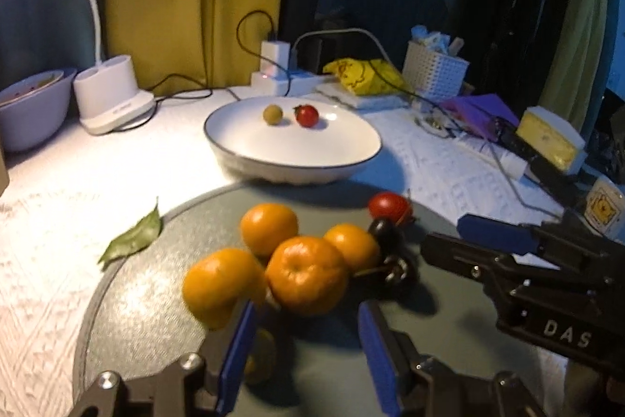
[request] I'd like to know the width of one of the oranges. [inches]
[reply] 1.7 in
